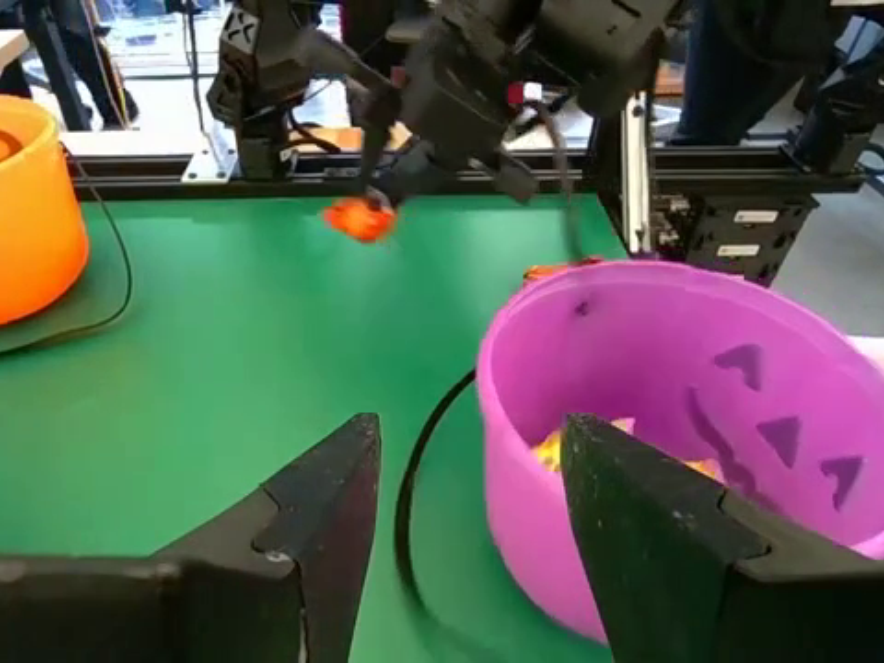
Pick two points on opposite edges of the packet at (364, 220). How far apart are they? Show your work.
Actual size ≈ 4.7 cm
Opposite edges: (330, 206), (389, 231)
Size in pixels = √((389 − 330)² + (231 − 206)²) = 64 px
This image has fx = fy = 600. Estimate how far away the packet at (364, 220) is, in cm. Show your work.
Depth = focal length × actual size / size in pixels = 600 × 4.7 / 64 = 44.1 cm
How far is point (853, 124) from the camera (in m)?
0.60
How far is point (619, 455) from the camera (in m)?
0.08
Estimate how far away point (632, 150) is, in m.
0.57
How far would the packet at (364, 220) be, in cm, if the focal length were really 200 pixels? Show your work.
Depth = focal length × actual size / size in pixels = 200 × 4.7 / 64 = 14.7 cm
